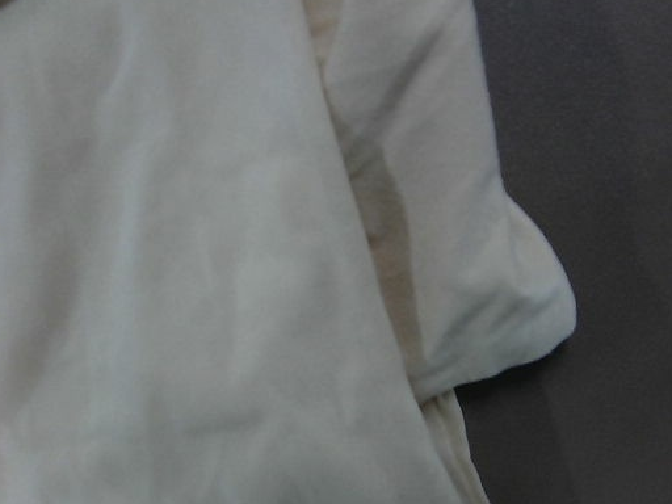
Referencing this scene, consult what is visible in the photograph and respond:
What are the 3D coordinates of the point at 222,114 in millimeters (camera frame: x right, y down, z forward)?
(-29, -35, 158)

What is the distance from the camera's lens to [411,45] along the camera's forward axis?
5.33 inches

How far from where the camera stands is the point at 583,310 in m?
0.16

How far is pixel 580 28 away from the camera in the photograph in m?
0.15

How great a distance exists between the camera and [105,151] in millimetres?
166

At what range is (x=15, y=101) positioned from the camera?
0.17 m

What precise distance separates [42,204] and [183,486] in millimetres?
86

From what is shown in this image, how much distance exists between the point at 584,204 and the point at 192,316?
4.19 inches

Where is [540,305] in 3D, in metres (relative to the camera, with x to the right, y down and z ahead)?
(0.048, 0.012, 0.140)

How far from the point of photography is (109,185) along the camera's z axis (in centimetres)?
16.6

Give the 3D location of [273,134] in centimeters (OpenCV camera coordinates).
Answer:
(-1.5, -2.9, 15.2)

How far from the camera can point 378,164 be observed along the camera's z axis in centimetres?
14.6

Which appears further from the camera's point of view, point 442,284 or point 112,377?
point 112,377

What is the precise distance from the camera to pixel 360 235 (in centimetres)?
14.8

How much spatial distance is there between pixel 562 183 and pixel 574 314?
1.36 inches

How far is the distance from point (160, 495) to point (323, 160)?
0.318ft

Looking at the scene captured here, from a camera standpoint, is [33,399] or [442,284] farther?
[33,399]

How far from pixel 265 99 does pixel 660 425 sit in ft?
0.44

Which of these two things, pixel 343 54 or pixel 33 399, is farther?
pixel 33 399

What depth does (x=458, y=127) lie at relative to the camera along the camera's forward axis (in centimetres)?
13.6
